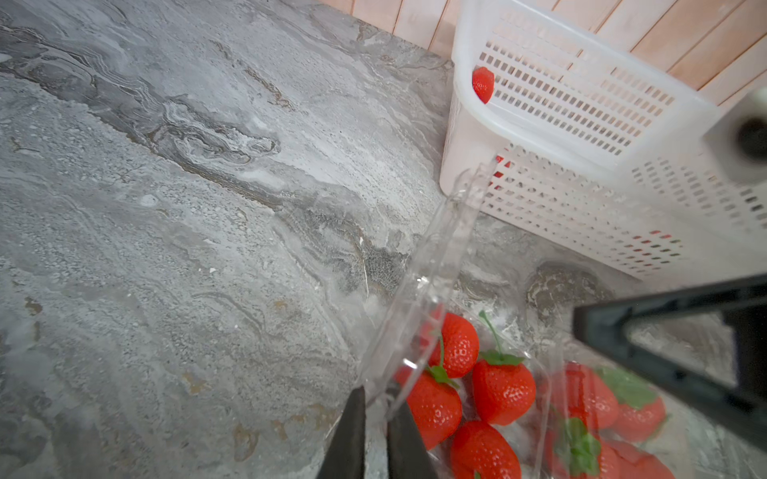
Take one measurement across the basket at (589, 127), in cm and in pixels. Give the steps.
Physical span ~ 22.0 cm
Edge pixels: (566, 246), (644, 64)
Apparent span = sqrt((644 - 566)**2 + (246 - 64)**2) = 198 px
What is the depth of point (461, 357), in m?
0.171
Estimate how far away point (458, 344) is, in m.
0.173
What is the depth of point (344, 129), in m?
0.283
